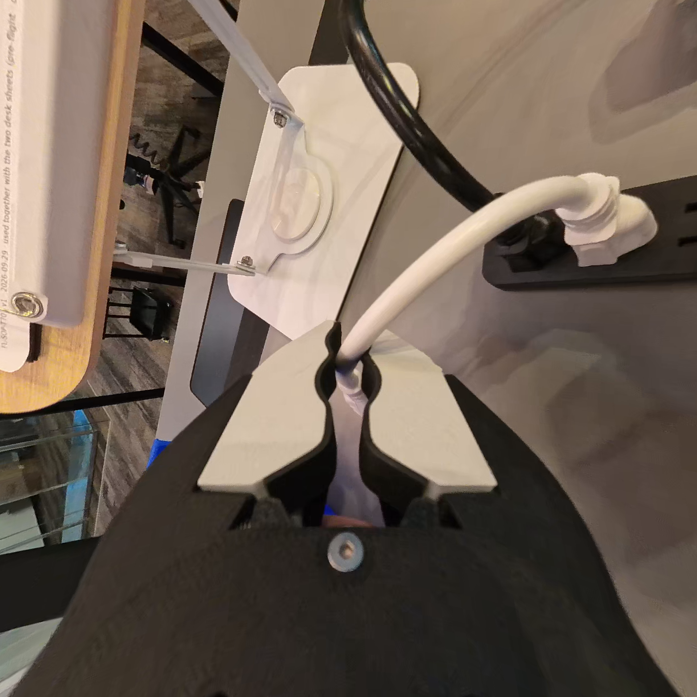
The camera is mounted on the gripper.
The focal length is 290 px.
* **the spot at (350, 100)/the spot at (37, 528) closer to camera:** The spot at (350, 100).
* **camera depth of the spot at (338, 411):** 0.257 m.
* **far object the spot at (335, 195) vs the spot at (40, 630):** The spot at (40, 630).
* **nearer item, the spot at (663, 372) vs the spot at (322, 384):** The spot at (322, 384).
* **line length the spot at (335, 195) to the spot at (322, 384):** 0.206 m.
